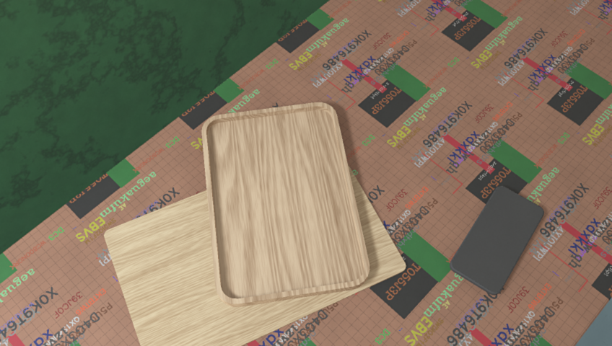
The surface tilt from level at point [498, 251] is 0 deg.
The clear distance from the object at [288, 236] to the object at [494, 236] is 10.6cm.
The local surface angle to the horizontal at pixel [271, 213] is 0 deg.
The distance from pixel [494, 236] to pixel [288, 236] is 27.4cm.
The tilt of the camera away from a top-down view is 29 deg.
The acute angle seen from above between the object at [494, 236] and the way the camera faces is 35 deg.
